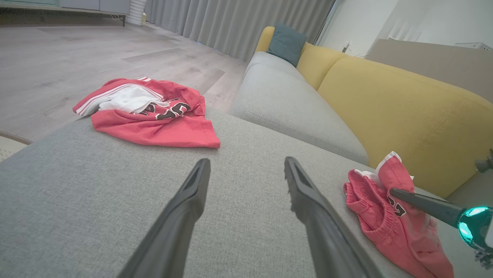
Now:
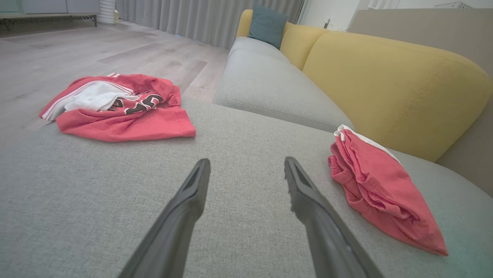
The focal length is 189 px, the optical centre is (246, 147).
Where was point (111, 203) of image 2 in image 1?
[140, 205]
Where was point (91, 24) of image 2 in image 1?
[120, 23]
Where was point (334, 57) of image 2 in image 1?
[351, 82]
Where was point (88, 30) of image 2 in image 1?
[115, 28]
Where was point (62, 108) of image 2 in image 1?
[97, 106]
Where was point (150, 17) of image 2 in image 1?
[176, 23]
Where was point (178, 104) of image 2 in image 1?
[203, 114]
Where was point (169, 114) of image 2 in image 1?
[195, 123]
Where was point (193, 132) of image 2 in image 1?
[218, 144]
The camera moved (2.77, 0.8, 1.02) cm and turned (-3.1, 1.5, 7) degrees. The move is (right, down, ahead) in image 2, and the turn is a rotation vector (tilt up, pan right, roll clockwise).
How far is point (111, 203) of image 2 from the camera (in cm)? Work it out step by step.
In image 1: (140, 205)
Lens distortion: small
Without the rotation = (140, 205) rotated by (3.1, -1.5, -7) degrees = (143, 207)
Disparity in x = 143 - 111 = 32 px
Pixels from centre = 143 - 246 = -103 px
Depth = (focal length × move right - pixels from centre × move ahead) / disparity = (189 × 2.77 - (-103) × 1.02) / 32 = (523.53 - (-105.06)) / 32 = 628.59 / 32 = 19.6 cm
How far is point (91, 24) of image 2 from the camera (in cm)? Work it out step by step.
In image 1: (120, 23)
Lens distortion: too large to triangulate
Depth by eye ≈ 235.6 cm
